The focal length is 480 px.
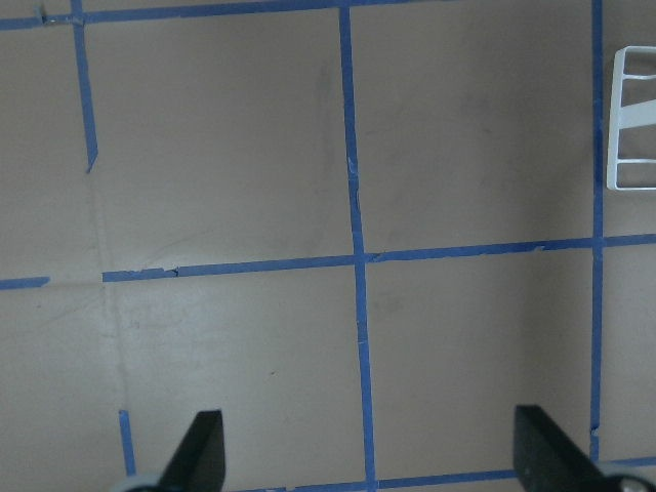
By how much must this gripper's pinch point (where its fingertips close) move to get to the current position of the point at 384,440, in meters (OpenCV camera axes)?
(0.045, 0.144, 0.334)

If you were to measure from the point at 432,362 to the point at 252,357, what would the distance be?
18.1 centimetres

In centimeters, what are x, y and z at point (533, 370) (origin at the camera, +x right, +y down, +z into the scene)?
(20.8, 12.8, 48.8)

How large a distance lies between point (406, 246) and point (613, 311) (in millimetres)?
223

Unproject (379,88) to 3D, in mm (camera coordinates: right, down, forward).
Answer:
(47, -148, 447)

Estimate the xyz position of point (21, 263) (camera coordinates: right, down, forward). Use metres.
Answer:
(-0.299, 0.017, 0.460)

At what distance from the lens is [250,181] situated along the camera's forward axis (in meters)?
0.455

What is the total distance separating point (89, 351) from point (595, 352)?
51.1 cm

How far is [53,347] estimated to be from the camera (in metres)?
0.472

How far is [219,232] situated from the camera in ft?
1.513

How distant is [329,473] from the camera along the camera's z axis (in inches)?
19.57

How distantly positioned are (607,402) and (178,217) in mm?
475

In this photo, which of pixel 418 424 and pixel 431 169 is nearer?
pixel 431 169

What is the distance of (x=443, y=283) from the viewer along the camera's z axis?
1.554ft

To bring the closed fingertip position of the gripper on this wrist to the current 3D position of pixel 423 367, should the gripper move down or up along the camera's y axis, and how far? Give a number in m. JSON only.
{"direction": "down", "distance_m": 0.066}

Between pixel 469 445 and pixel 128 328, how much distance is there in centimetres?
36.8

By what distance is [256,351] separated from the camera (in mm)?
478

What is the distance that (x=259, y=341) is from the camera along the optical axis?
0.477m

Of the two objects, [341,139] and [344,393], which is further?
[344,393]

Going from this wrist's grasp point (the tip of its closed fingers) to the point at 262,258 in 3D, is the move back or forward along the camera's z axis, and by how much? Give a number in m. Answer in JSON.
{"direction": "forward", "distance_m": 0.305}

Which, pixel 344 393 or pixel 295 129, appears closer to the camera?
pixel 295 129

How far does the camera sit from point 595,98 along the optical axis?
454 mm

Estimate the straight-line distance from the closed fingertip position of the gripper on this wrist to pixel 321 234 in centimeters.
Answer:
31.2

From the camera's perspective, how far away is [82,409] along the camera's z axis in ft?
1.578
